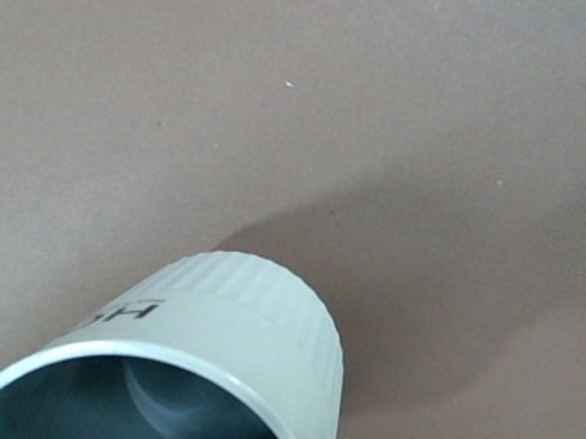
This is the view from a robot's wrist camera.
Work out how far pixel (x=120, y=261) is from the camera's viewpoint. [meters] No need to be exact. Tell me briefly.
About 0.27 m from the camera.
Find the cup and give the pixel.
(x=175, y=347)
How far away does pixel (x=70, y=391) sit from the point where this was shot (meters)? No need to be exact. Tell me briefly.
Estimated at 0.20 m.
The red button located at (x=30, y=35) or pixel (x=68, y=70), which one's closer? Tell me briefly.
I don't see any red button in this image.
